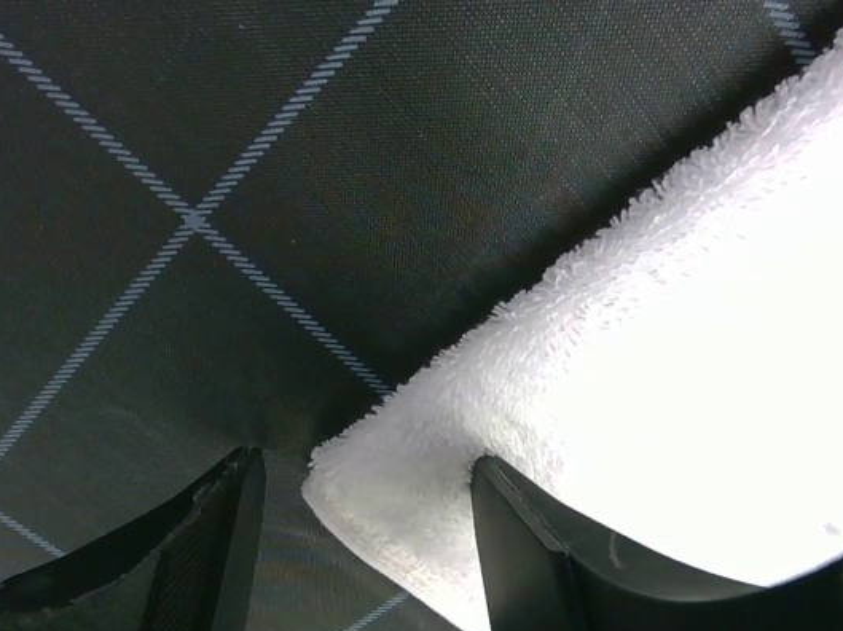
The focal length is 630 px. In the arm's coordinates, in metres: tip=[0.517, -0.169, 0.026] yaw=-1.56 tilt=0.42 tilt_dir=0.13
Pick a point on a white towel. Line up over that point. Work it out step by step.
White towel: at (686, 381)
Spot straight below the gripper: (367, 453)
Error right in the image ≈ 0.071 m
Error up in the image ≈ 0.021 m
Image right, in the arm's axes = (cos(yaw), sin(yaw)) = (cos(-1.56), sin(-1.56)) = (0.011, -1.000)
Image up, in the arm's axes = (-sin(yaw), cos(yaw)) = (1.000, 0.011)
Move = error right · image right + error up · image up = 0.071 · (0.011, -1.000) + 0.021 · (1.000, 0.011) = (0.022, -0.071) m
Target = tip + move = (0.517, -0.169) + (0.022, -0.071) = (0.539, -0.240) m
Distance to move = √(0.022² + (-0.071)²) = 0.074 m
Already lined up (within 0.02 m)? 0.074 ≥ 0.02, so no
